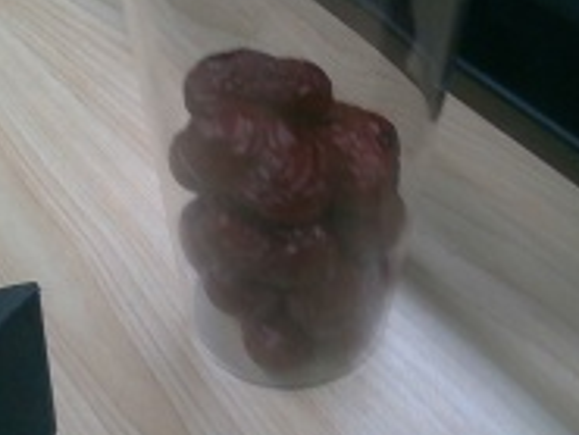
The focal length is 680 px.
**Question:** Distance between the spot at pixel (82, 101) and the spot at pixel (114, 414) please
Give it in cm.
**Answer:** 14.0 cm

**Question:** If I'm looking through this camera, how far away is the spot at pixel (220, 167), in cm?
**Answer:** 14.8 cm

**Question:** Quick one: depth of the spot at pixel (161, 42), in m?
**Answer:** 0.137 m

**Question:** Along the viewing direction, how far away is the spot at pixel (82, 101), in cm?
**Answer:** 28.3 cm

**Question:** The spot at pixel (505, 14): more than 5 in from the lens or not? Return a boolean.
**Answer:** True

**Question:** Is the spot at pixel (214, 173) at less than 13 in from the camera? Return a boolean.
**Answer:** True

